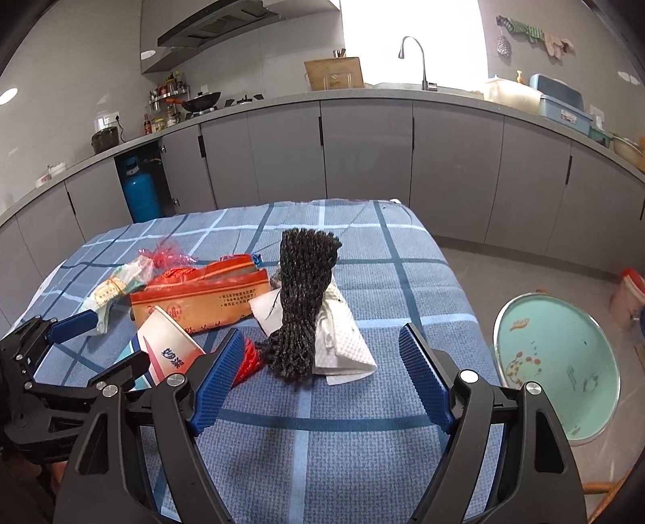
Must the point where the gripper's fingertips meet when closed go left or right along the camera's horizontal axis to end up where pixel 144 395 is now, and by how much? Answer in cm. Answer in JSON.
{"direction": "left", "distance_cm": 6.5}

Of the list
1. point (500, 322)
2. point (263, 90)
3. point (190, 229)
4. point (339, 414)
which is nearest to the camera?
point (339, 414)

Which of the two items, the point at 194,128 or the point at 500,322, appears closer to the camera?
the point at 500,322

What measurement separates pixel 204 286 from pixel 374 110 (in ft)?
3.417

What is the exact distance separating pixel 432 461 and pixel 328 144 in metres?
1.206

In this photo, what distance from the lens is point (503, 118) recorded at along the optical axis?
2.298 feet

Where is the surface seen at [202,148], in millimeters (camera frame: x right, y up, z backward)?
(-743, 737, -1341)

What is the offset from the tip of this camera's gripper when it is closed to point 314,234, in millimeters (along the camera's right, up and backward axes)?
(-5, 59, -57)

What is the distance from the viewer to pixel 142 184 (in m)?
1.431

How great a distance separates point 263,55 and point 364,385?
206.3cm

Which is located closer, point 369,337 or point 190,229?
point 369,337

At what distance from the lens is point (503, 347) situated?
0.904 feet

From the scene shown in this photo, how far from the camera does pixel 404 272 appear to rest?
0.295 m

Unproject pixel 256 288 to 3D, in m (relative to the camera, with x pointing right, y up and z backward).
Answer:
(-0.063, -0.024, -0.245)

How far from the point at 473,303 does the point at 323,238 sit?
3.144 ft

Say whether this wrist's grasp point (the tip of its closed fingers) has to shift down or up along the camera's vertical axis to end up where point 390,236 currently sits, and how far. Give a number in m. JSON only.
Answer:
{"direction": "up", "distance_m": 0.080}

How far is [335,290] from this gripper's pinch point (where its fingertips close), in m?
0.101

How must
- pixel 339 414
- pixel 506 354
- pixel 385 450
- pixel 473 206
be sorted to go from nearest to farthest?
pixel 385 450
pixel 339 414
pixel 506 354
pixel 473 206

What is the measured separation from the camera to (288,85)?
1429 mm

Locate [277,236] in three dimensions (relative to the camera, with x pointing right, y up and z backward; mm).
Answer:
(-67, 45, -391)

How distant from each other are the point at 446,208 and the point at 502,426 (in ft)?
3.651

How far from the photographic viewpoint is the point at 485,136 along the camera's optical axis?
0.786m

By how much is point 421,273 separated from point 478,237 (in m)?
1.038

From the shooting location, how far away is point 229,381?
0.305 ft

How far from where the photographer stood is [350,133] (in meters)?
1.024

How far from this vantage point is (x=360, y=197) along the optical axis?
3.924 feet

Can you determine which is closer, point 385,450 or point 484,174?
point 385,450
